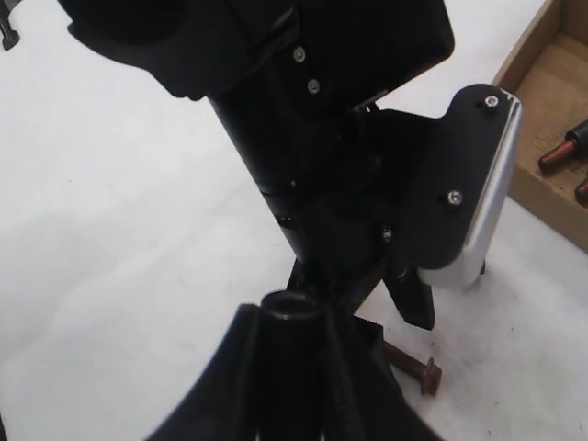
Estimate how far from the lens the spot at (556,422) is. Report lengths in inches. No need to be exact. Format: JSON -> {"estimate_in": 10}
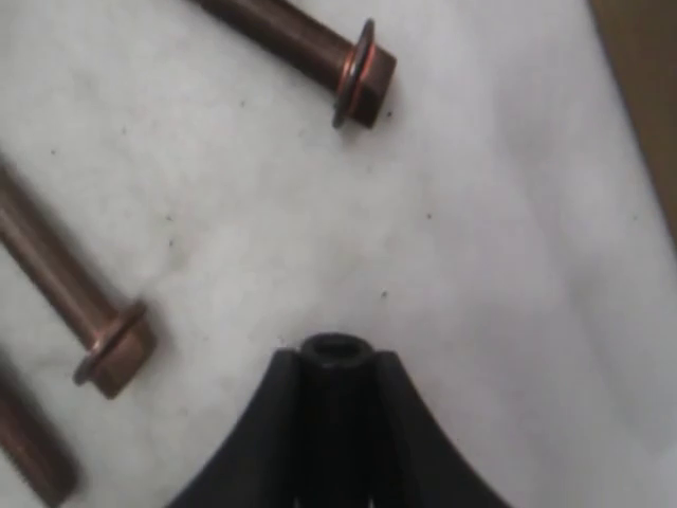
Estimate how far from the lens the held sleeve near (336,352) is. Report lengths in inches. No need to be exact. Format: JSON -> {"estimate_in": 4}
